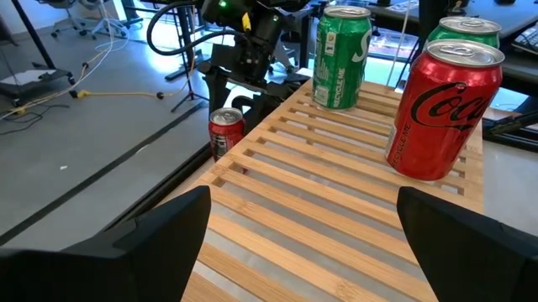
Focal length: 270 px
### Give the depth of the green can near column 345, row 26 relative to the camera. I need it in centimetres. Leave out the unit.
30.9

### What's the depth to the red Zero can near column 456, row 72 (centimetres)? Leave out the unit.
20.1

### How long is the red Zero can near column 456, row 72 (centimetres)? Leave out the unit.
12.6

